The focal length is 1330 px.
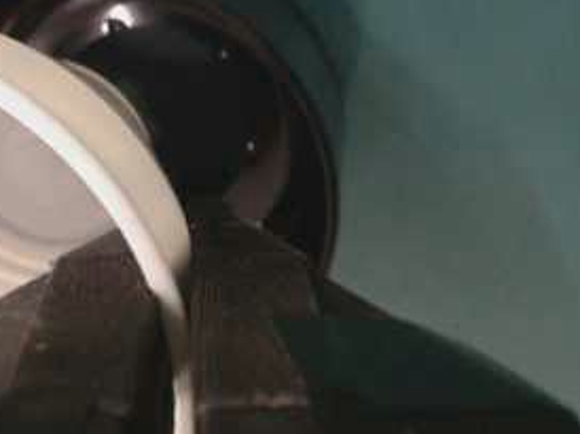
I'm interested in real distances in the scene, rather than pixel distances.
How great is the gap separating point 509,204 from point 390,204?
0.075 feet

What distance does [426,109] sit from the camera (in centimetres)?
25.6

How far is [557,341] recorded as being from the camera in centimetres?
26.8

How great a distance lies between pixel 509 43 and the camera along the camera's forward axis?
0.25 m

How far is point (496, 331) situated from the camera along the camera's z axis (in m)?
0.27

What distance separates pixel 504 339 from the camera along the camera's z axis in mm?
268

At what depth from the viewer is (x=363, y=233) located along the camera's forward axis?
26.4 cm

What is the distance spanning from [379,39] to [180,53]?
0.159ft

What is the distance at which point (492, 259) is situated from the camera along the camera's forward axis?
0.865 ft

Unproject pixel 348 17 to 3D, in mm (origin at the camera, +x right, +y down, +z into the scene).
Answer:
(11, -37, 252)

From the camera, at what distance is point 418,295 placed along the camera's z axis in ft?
0.88

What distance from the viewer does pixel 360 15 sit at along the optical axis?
251mm

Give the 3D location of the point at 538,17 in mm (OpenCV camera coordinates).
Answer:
(46, -37, 249)

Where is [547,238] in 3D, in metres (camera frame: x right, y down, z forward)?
(0.050, 0.004, 0.262)
